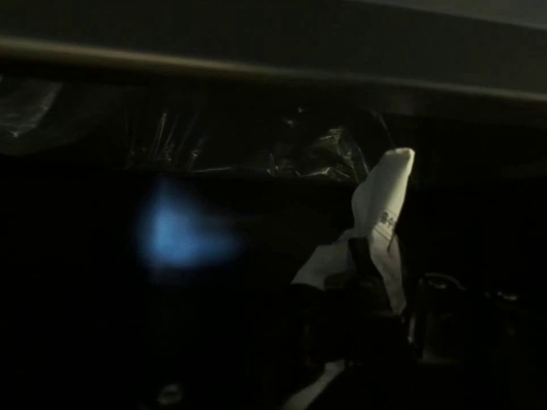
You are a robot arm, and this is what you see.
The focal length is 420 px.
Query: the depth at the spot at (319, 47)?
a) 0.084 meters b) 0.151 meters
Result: a
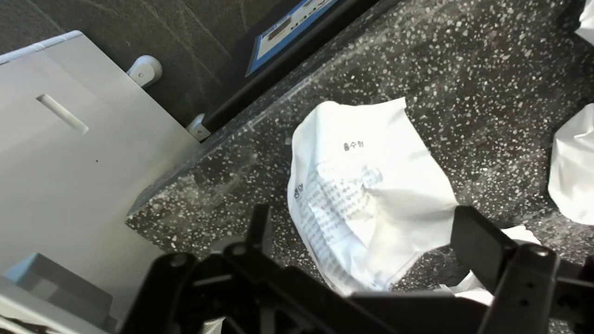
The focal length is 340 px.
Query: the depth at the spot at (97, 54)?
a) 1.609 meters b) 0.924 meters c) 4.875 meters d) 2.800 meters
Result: b
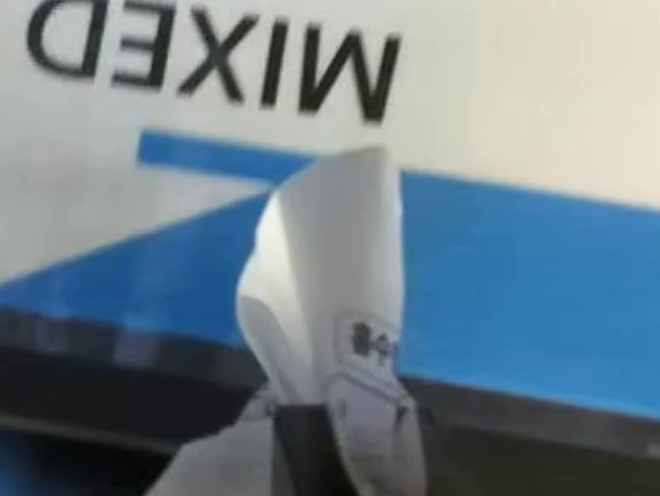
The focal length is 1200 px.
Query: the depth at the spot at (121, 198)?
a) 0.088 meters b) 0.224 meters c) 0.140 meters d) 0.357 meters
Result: b
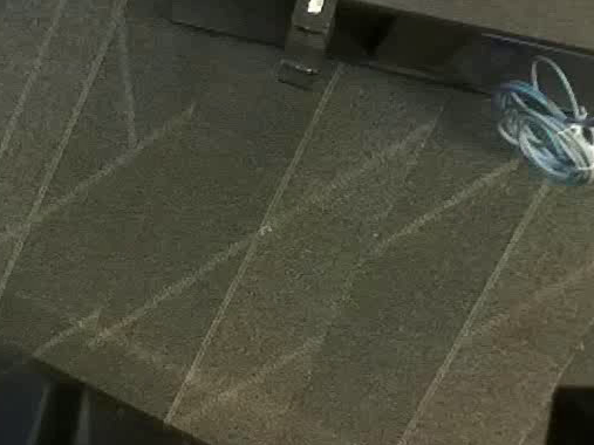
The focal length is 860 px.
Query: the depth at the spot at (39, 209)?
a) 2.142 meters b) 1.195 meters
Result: b
